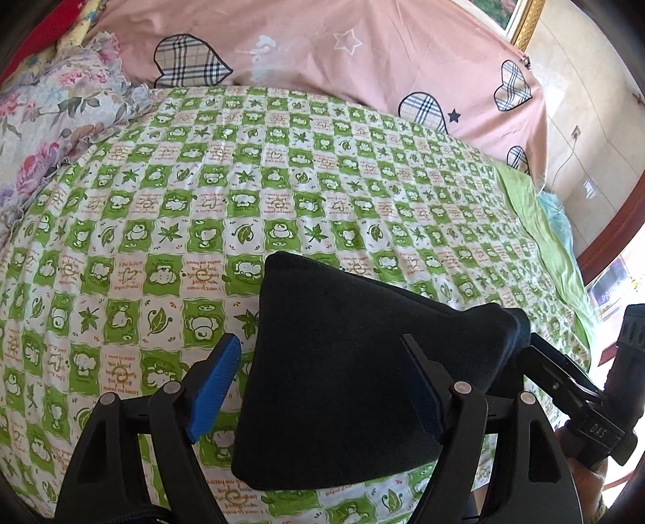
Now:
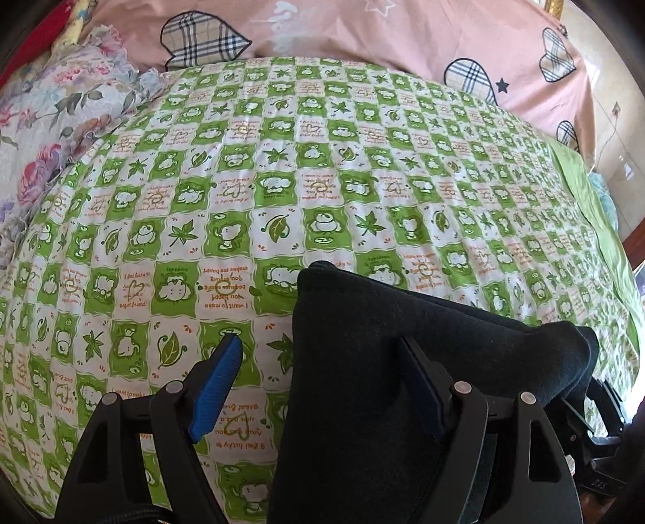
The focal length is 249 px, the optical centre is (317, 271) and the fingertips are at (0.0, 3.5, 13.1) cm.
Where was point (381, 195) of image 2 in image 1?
[327, 212]
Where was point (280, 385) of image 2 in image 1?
[244, 347]
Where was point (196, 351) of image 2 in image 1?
[180, 321]
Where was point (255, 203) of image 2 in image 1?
[228, 213]
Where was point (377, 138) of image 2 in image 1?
[329, 165]
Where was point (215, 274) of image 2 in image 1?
[195, 265]
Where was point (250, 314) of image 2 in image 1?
[222, 295]
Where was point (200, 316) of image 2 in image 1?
[183, 296]
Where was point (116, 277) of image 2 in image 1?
[112, 264]
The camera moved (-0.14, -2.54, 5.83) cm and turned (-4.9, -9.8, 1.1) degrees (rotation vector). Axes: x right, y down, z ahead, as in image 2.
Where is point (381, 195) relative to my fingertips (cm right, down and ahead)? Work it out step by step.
In image 1: (327, 212)
Lens distortion: too large to triangulate
Depth ≈ 23.3 cm
Right of the camera ≈ 6.4 cm
Down from the camera ≈ -7.5 cm
From the fingertips = (right, down, depth) - fingertips = (6.4, -7.5, 23.3) - (0.0, 3.5, 13.1) = (6.4, -11.0, 10.2) cm
Is that point where the fingertips would close? no
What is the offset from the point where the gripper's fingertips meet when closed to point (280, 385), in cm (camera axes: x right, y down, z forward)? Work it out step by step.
In image 1: (244, 347)
Lens distortion: small
Corrected for the turn = (244, 347) rotated by (4.9, 9.8, -1.1) degrees = (291, 323)
Shift in y = 323 - 385 = -62 px
Pixels from centre = 323 - 271 = 52 px
Depth = (focal length · move down - pixels from centre · move ahead) / shift = (249 · (-2.54) - 52 · 5.83) / (-62) = (-632.46 - 303.16) / (-62) = -935.62 / (-62) = 15.1 cm
Right of the camera ≈ -2.4 cm
Down from the camera ≈ 7.6 cm
From the fingertips = (right, down, depth) - fingertips = (-2.4, 7.6, 15.1) - (0.0, 3.5, 13.1) = (-2.4, 4.1, 2.0) cm
Is that point where the fingertips would close? no
